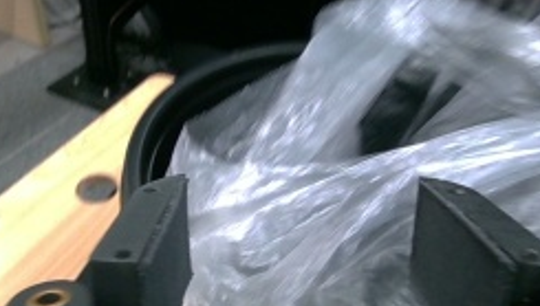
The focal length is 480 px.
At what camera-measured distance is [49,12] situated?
2.090 metres

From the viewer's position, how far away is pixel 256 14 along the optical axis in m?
1.561

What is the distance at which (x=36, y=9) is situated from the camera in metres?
1.952

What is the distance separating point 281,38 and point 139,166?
1.387 m

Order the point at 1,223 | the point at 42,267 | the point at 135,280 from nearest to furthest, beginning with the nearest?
the point at 135,280 → the point at 42,267 → the point at 1,223

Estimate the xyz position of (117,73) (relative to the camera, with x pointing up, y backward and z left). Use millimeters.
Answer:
(297, -1816, 574)

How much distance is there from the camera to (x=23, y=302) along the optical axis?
0.065 m

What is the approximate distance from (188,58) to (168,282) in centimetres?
181.1

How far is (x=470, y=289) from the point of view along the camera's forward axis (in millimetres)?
78

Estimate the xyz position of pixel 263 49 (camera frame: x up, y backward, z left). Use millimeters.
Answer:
(69, -327, 5)

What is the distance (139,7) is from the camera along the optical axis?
177.4 centimetres

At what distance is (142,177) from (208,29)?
1.552 metres

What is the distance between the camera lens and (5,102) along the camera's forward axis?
169.8 centimetres

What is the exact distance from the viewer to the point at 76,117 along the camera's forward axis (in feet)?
5.495

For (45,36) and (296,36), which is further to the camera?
(45,36)

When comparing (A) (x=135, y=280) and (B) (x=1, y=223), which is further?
(B) (x=1, y=223)

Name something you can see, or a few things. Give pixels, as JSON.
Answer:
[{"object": "bag", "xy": [408, 208]}]

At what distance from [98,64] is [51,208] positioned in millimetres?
1332
